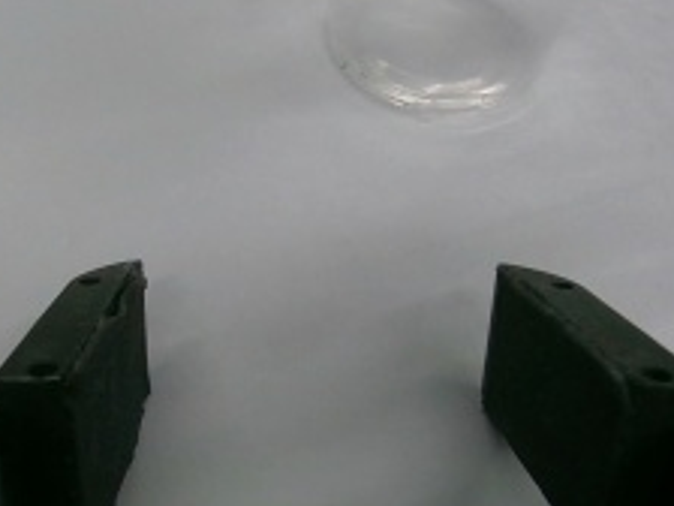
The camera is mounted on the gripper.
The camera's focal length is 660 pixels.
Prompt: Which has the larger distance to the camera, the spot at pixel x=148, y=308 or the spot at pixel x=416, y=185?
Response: spot at pixel x=416, y=185

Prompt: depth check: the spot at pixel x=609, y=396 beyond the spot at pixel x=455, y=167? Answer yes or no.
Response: No.

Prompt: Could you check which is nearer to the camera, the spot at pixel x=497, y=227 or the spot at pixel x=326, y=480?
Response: spot at pixel x=326, y=480

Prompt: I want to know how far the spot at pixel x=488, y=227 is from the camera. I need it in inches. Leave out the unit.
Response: 5.2

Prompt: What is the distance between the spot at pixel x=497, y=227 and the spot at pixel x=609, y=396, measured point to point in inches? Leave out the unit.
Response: 2.6

